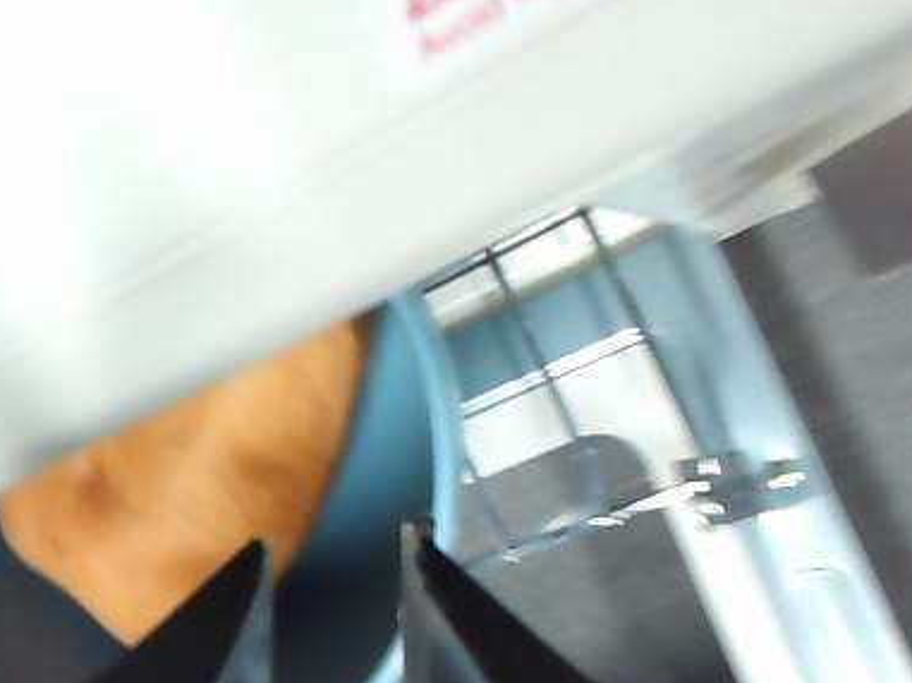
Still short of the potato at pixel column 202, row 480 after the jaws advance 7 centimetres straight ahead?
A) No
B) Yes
A
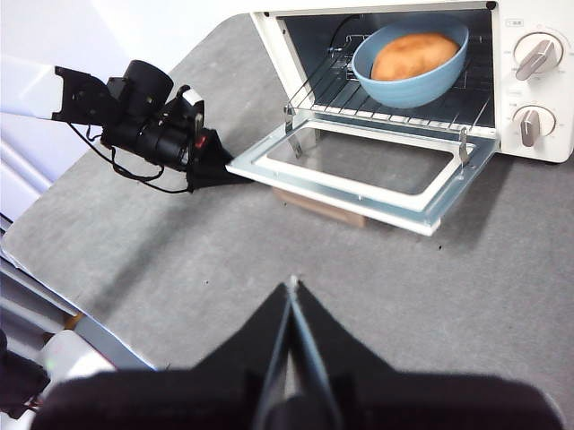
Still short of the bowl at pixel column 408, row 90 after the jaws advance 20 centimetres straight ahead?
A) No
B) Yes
B
